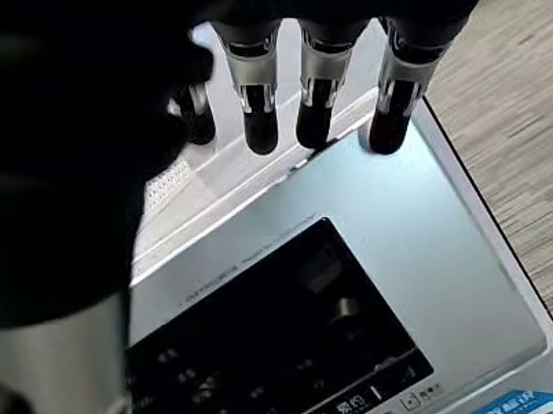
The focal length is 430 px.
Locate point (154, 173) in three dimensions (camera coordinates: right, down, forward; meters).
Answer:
(-0.017, -0.005, 0.063)

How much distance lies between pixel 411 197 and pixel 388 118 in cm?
6.1

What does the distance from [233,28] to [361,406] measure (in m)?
0.218

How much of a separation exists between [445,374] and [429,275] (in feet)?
0.216

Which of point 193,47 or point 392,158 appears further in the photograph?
point 392,158

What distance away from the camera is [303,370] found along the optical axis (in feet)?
0.800

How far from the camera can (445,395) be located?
0.244m

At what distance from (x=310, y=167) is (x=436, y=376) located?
14.3cm

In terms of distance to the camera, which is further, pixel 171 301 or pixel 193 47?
pixel 171 301

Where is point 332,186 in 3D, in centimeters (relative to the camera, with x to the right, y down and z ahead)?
(2.7, -1.0, 21.0)

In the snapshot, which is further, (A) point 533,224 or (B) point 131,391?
(A) point 533,224

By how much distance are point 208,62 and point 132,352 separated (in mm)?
216

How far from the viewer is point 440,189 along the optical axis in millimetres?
207

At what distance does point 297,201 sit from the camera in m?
0.214

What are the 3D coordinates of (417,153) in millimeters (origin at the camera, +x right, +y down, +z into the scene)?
(66, -25, 203)

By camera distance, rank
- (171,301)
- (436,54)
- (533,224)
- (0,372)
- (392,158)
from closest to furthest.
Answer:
(0,372), (436,54), (392,158), (171,301), (533,224)

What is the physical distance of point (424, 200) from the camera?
209 millimetres

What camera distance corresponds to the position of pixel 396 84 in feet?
0.470

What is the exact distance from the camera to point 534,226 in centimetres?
122.0

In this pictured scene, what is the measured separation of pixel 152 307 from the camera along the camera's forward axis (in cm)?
23.9

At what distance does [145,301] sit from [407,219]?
0.480 feet

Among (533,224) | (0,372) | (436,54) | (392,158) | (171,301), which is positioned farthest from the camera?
(533,224)

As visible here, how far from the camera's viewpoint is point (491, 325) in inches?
9.01
